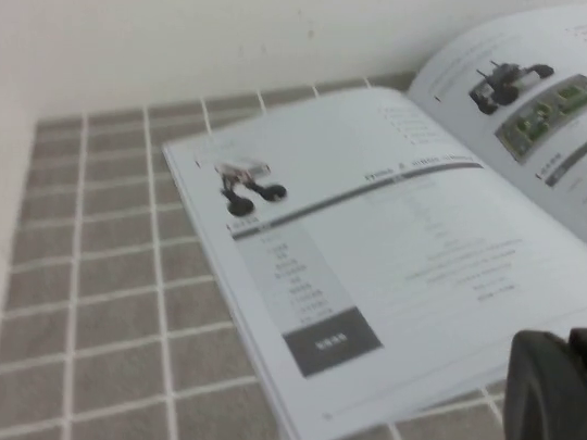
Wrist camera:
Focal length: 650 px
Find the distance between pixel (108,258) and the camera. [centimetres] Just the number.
41.6
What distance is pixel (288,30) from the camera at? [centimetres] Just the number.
56.4
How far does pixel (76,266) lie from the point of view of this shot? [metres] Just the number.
0.411
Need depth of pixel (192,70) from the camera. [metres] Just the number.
0.567
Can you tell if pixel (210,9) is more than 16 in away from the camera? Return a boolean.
true
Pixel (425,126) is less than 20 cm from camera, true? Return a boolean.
false
